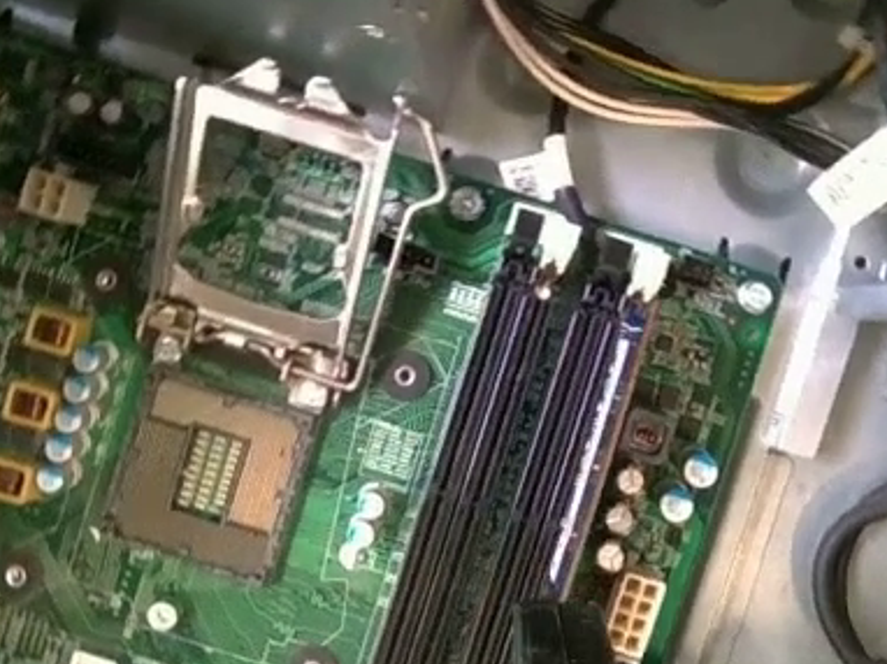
Not the length, the width: how wide is the square chip socket seen at x=212, y=465? Give it in centimetres. 4.1cm
How distant is the motherboard seen at x=186, y=416 from the square chip socket seen at x=212, y=465? Give it in centimetres. 1.3cm
depth from camera for the square chip socket seen at x=212, y=465
Give it in centimetres. 21.8cm
